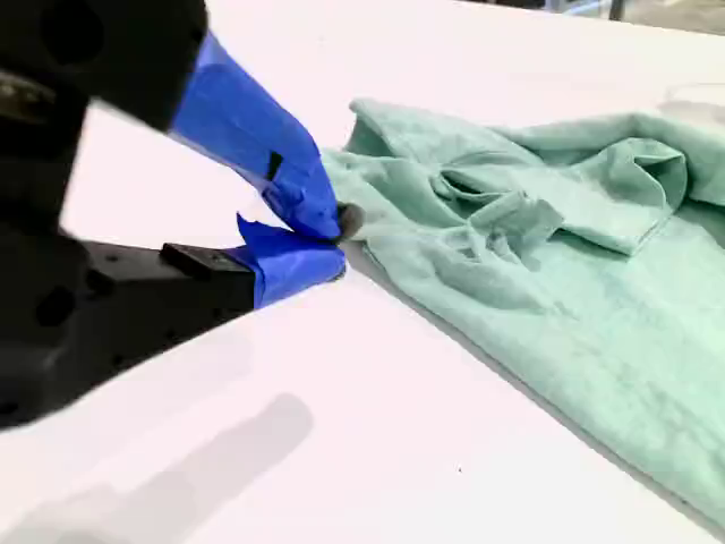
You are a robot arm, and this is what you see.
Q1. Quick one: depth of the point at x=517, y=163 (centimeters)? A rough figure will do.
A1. Estimated at 23 centimeters.

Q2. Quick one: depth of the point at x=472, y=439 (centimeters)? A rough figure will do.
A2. Estimated at 13 centimeters.

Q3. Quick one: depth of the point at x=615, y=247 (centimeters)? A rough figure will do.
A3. Estimated at 19 centimeters.

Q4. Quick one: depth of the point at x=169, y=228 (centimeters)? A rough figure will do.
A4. Estimated at 23 centimeters.

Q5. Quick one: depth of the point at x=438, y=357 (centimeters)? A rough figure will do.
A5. Estimated at 16 centimeters.

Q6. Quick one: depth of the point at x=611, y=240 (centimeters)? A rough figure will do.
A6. Estimated at 19 centimeters.

